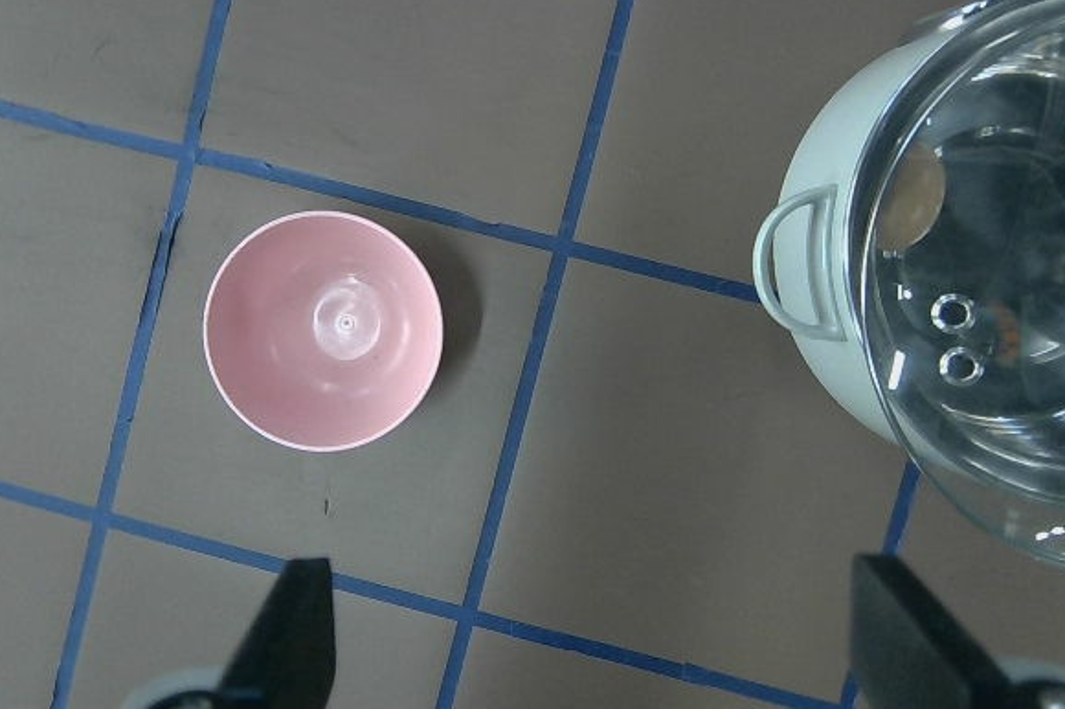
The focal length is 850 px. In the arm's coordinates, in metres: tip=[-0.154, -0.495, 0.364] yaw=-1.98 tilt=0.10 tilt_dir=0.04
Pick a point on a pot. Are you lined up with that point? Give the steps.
Pot: pixel (930, 248)
Where the gripper would land: (566, 353)
Offset right in the image ≈ 0.200 m
Offset up in the image ≈ 0.063 m
Image right, in the arm's axes = (cos(yaw), sin(yaw)) = (cos(-1.98), sin(-1.98)) = (-0.398, -0.917)
Image up, in the arm's axes = (-sin(yaw), cos(yaw)) = (0.917, -0.398)
Move = offset right × image right + offset up × image up = 0.200 × (-0.398, -0.917) + 0.063 × (0.917, -0.398) = (-0.022, -0.208) m
Goal = tip + move = (-0.154, -0.495) + (-0.022, -0.208) = (-0.176, -0.703) m
Length of the move = √((-0.022)² + (-0.208)²) = 0.209 m
Lined up (within 0.02 m)? 0.209 ≥ 0.02, so no
